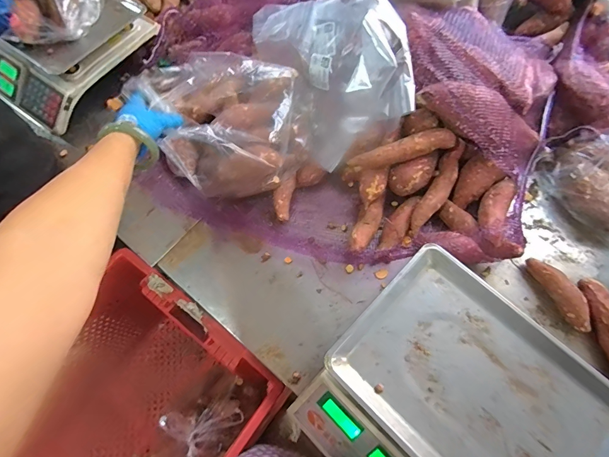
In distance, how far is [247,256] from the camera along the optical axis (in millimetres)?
636

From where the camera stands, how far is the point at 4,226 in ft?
0.989

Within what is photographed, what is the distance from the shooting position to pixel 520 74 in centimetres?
58.6

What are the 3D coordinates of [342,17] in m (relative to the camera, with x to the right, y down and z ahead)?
(0.067, -0.371, 0.619)

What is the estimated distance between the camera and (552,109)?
0.641 metres

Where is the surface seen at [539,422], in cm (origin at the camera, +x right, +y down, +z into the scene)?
(29.5, 24.4, 44.0)

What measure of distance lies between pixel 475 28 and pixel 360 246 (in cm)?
42.9

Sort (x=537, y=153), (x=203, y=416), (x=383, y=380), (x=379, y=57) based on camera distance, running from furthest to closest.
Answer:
(x=203, y=416) → (x=537, y=153) → (x=379, y=57) → (x=383, y=380)

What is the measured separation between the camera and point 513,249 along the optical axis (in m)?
0.550

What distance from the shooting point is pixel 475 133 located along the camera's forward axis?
565 millimetres

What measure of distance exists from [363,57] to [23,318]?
577 millimetres

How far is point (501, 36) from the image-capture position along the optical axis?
2.049ft

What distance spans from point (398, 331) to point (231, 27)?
2.275 feet

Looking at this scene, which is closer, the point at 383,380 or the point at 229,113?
the point at 383,380

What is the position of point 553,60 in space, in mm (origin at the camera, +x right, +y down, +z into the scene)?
(492, -332, 692)

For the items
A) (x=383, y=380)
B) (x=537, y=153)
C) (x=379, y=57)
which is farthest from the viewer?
(x=537, y=153)

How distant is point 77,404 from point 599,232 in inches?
46.01

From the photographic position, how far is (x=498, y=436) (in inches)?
17.06

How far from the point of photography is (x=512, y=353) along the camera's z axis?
1.558ft

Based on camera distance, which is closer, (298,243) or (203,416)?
(298,243)

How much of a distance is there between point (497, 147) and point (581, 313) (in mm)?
286

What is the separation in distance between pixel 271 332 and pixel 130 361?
526 mm

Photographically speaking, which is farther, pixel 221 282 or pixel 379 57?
pixel 221 282
